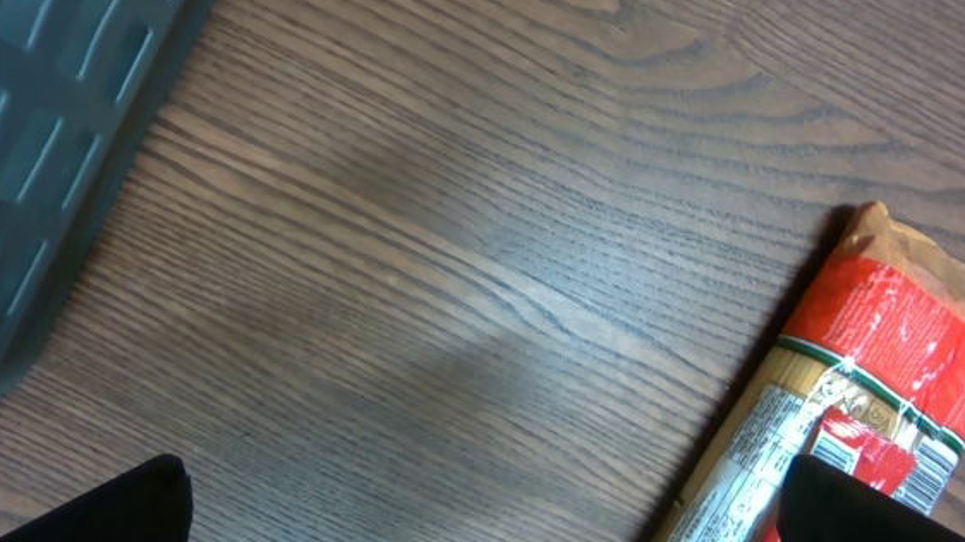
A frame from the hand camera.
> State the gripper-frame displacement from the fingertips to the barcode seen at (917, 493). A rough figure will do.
right 16 cm / down 9 cm / forward 8 cm
